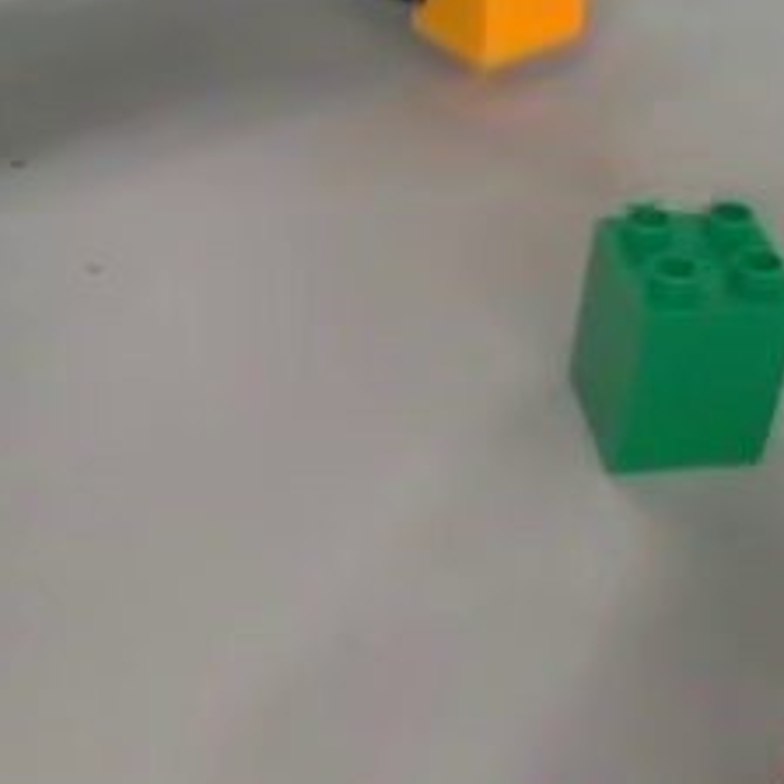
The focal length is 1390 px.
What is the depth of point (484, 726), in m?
0.22
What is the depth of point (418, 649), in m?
0.23
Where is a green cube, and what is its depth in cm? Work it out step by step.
Location: (691, 323)
Edges: (687, 215), (687, 467)
Span in pixels = 467 - 215 = 252 px
True span: about 4.6 cm
Distance = focal length * true span / span in pixels = 1390 * 4.6 / 252 = 25.4 cm
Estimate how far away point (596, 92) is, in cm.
35.6
